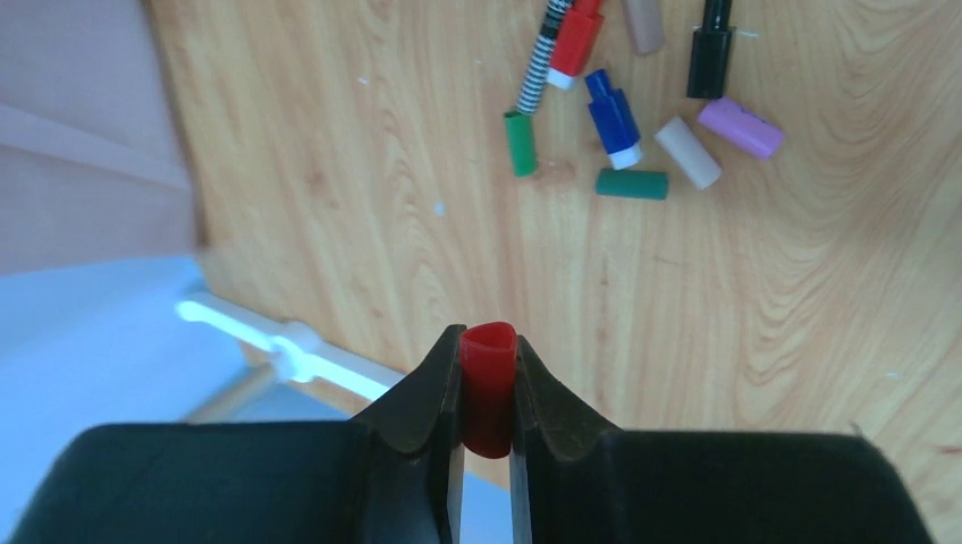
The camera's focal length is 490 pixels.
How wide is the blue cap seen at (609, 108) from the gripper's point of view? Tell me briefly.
Just about 1.5 cm.
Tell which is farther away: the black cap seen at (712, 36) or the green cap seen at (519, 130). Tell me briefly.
My answer is the green cap.
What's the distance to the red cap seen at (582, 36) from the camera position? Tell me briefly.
19.1 cm, roughly.
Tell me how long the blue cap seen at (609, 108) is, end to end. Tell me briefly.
I'd guess 3.3 cm.
